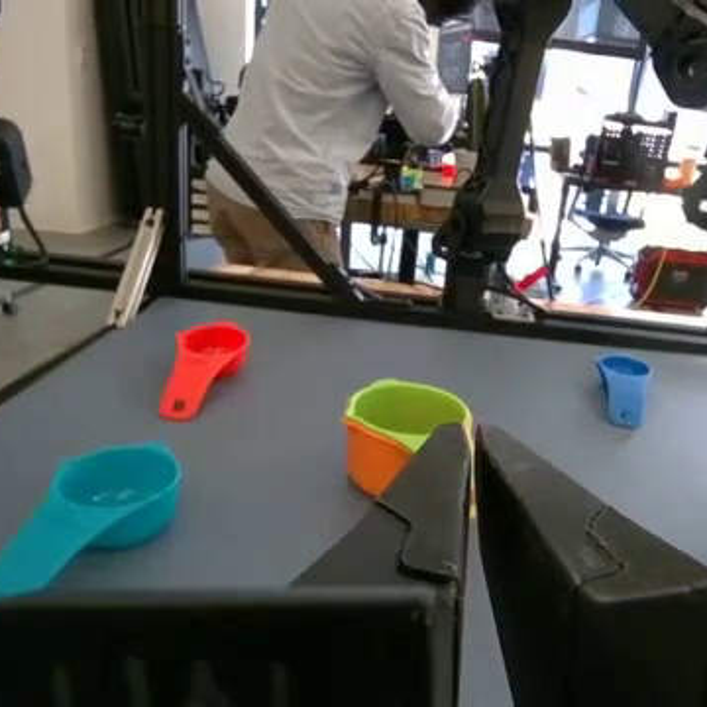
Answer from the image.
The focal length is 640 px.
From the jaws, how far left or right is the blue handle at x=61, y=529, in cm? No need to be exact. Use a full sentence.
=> Lining my fingers up with the blue handle at x=61, y=529 takes a sideways move of 20cm left.
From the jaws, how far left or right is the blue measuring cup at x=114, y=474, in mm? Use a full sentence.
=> The left/right displacement of the blue measuring cup at x=114, y=474 relative to the tool tip is 203mm left.
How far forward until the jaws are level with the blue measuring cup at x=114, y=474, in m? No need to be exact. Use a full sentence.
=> For the fingertips to be even with the blue measuring cup at x=114, y=474, the arm must advance 0.24m.
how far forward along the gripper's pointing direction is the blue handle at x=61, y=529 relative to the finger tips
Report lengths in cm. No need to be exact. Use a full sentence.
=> The along-axis distance from the fingertips to the blue handle at x=61, y=529 works out to 18cm.
